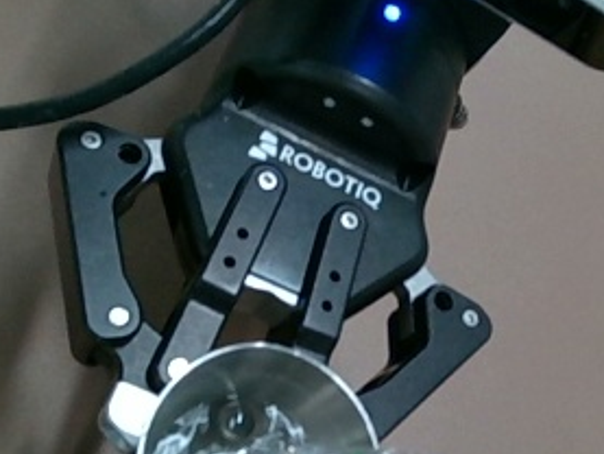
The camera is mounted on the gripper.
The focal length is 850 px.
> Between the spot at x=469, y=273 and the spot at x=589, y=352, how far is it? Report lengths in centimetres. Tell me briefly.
roughly 6.5 centimeters
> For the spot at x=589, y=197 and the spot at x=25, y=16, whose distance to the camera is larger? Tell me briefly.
The spot at x=589, y=197 is deeper.
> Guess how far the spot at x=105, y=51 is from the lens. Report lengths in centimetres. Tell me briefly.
Looks like 35.3 centimeters.
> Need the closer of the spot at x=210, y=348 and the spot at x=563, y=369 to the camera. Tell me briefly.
The nearer one is the spot at x=210, y=348.
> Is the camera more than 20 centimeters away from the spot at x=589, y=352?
yes
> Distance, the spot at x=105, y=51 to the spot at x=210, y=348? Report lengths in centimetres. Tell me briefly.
approx 19.7 centimeters
